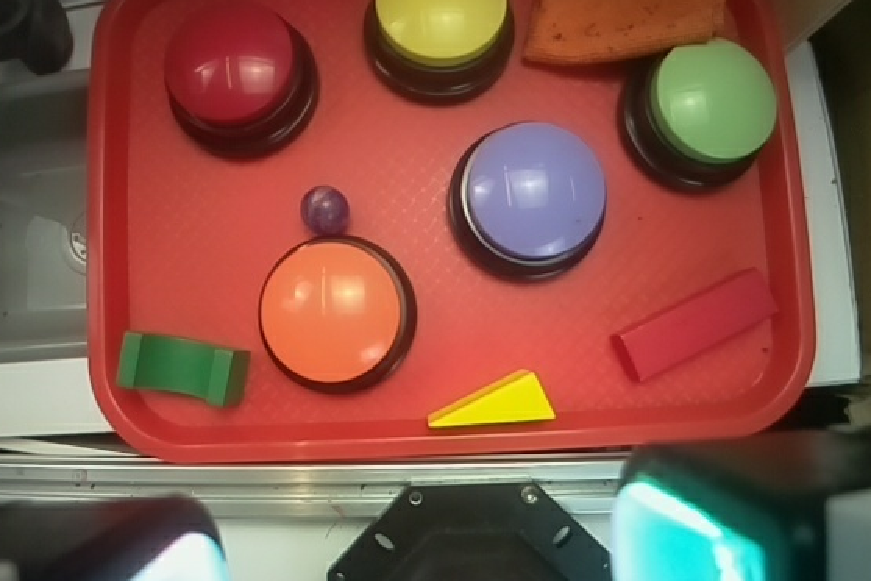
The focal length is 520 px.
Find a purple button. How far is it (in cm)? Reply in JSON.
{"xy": [533, 196], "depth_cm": 26.0}
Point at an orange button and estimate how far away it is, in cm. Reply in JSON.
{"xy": [336, 313], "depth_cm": 25.7}
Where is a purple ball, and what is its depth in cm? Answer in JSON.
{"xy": [322, 205], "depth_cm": 26.7}
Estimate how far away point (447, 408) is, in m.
0.28
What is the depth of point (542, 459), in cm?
28.2
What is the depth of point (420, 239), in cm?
29.0
